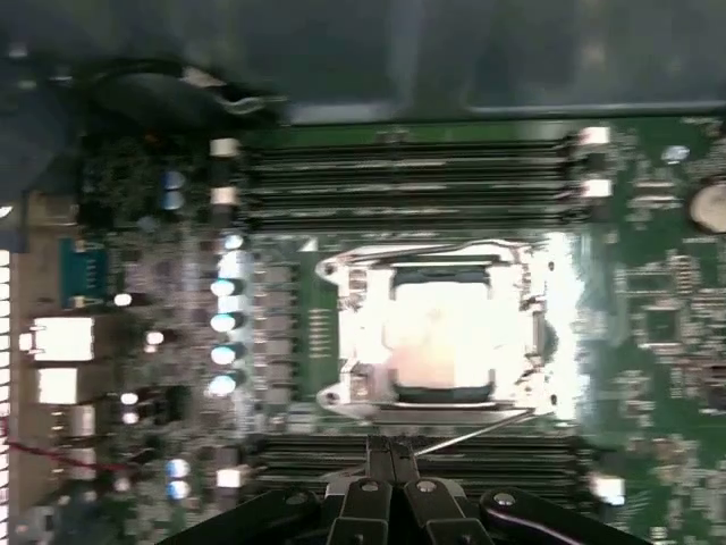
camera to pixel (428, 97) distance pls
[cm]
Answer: 17.4 centimetres
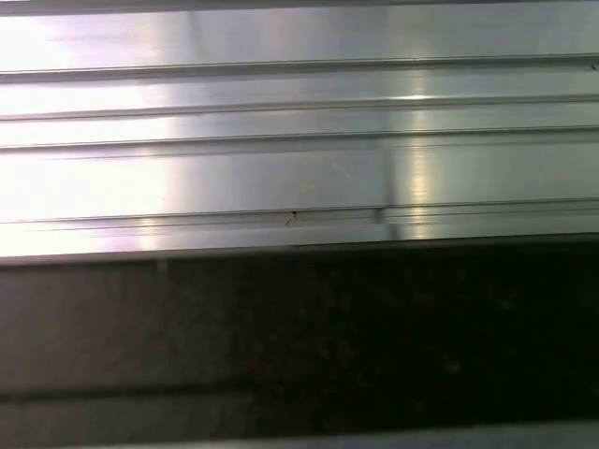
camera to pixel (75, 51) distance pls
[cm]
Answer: 19.4 centimetres
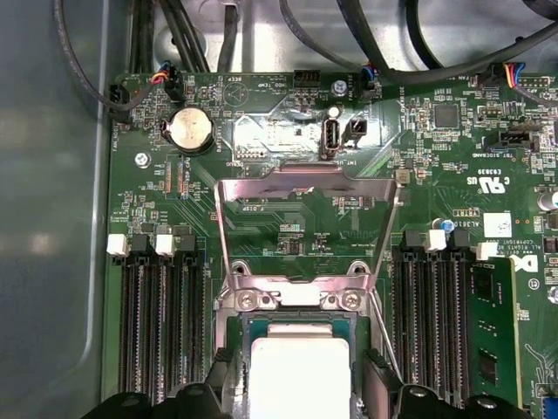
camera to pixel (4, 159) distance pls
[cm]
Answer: 10.6 centimetres
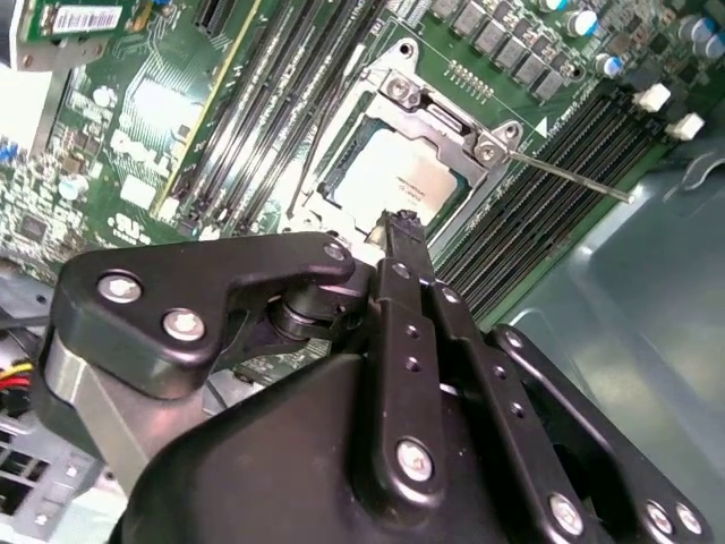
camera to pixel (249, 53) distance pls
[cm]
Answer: 17.2 centimetres
